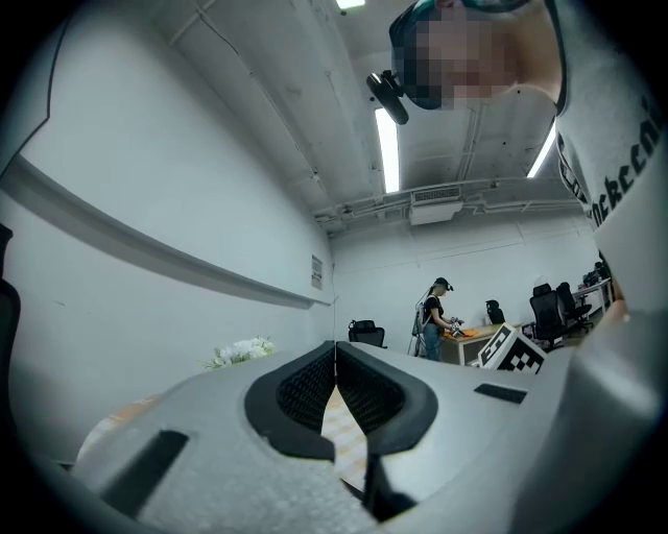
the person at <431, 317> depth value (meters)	2.00
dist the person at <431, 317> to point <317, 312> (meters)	1.79
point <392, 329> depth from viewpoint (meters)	2.62
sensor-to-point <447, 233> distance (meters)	2.77
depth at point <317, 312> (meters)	2.60
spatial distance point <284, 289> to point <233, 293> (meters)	0.60
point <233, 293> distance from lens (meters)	1.29
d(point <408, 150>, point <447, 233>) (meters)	1.79
